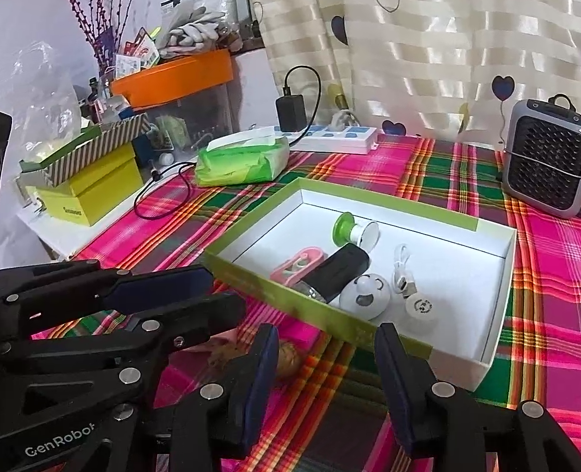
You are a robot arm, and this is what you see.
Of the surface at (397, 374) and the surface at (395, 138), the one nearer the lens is the surface at (397, 374).
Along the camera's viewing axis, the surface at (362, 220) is 31.7cm out.
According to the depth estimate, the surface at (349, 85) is 52.1cm from the camera.
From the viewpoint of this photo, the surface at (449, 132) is 47.5cm away.
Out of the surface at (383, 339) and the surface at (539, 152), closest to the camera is the surface at (383, 339).
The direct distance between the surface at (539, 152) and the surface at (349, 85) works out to 36.7cm.
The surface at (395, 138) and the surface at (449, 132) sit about 10.3cm from each other.
